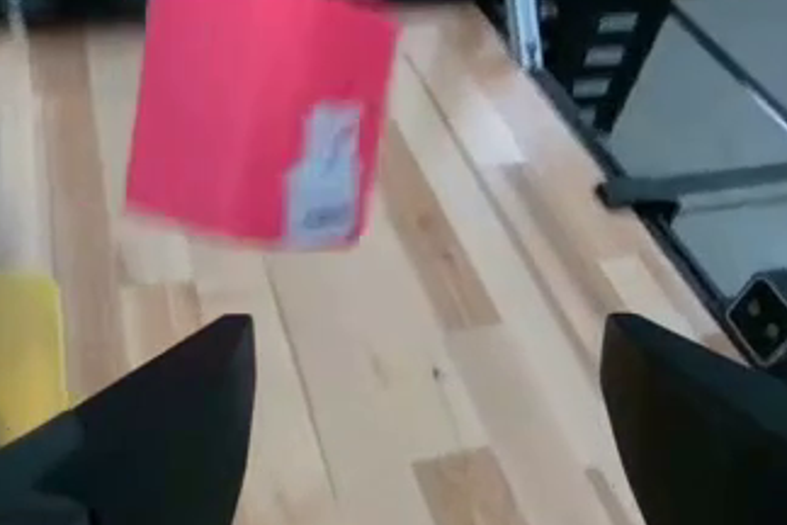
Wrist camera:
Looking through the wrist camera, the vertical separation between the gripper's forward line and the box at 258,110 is 31 millimeters up.
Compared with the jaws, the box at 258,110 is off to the left.
